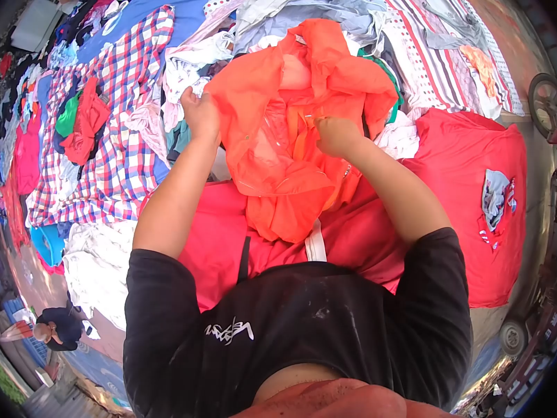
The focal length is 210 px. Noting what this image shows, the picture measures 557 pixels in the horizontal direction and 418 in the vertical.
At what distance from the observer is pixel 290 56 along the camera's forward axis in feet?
1.367

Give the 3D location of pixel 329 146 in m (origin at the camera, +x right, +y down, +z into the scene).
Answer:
(0.100, -0.120, 0.393)

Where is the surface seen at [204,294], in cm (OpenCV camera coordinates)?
(-16.0, 18.8, 42.2)

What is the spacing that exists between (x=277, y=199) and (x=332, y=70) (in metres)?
0.345

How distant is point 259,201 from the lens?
20.71 inches

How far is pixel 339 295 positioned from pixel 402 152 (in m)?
0.602

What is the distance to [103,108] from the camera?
0.793 metres

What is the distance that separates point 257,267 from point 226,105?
0.359 m

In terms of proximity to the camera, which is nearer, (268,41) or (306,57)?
(306,57)

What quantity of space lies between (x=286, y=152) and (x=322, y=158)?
0.373 feet

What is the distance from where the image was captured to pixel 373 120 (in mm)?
529

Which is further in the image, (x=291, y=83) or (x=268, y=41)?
(x=268, y=41)

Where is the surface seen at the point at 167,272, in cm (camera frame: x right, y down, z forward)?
(-17.4, 10.3, 29.6)

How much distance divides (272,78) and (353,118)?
9.67 inches

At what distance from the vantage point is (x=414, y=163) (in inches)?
15.81

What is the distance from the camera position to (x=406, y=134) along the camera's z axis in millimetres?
661

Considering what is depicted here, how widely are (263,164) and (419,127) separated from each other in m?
0.632

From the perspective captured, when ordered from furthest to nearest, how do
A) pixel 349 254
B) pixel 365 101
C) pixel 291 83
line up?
pixel 365 101, pixel 291 83, pixel 349 254

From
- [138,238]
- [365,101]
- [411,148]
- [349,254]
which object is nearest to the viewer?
[138,238]

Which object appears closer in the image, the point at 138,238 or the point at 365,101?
the point at 138,238

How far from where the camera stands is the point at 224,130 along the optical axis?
0.448m

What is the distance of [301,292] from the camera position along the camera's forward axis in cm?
32.7

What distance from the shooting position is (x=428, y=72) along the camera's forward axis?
683 mm
